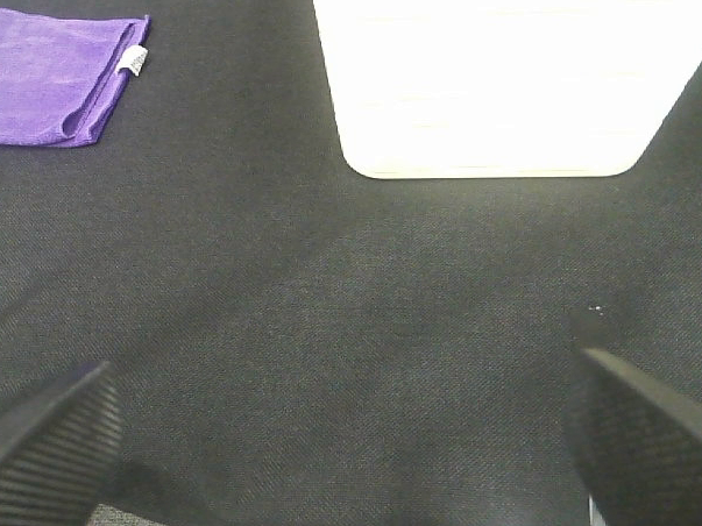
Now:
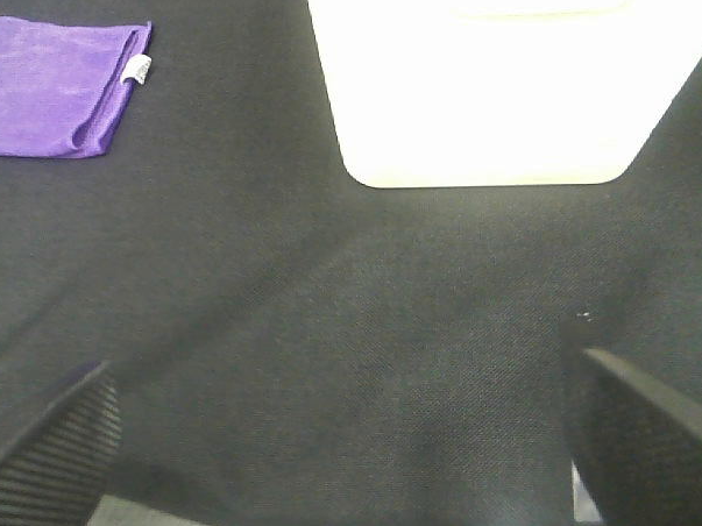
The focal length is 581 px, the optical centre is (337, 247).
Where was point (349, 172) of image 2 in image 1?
[349, 164]
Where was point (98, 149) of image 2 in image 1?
[89, 138]
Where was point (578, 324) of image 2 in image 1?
[589, 318]
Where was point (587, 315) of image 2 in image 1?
[599, 309]
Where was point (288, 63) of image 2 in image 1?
[287, 56]
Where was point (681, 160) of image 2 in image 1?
[693, 153]
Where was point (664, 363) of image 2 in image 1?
[681, 359]
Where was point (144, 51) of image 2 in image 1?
[141, 43]
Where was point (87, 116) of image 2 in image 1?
[79, 105]
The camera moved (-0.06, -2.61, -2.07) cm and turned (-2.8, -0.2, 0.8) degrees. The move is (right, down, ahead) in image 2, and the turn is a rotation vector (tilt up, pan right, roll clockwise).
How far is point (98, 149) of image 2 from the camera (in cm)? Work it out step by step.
Match in image 1: (89, 138)
Lens distortion: small
Corrected for the turn = (89, 138) rotated by (2.8, 0.2, -0.8) degrees = (87, 112)
Disparity in y = 112 - 149 = -37 px
Pixels from centre = 112 - 247 = -135 px
Depth = (focal length × move down - pixels from centre × move ahead) / disparity = (581 × (-2.61) - (-135) × (-2.07)) / (-37) = (-1516.41 - 279.45) / (-37) = -1795.86 / (-37) = 48.5 cm
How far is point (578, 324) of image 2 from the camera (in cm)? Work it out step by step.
Match in image 1: (589, 318)
Lens distortion: small
Corrected for the turn = (589, 318) rotated by (2.8, 0.2, -0.8) degrees = (591, 286)
Disparity in y = 286 - 324 = -38 px
Pixels from centre = 286 - 247 = 39 px
Depth = (focal length × move down - pixels from centre × move ahead) / disparity = (581 × (-2.61) - 39 × (-2.07)) / (-38) = (-1516.41 - (-80.73)) / (-38) = -1435.68 / (-38) = 37.8 cm
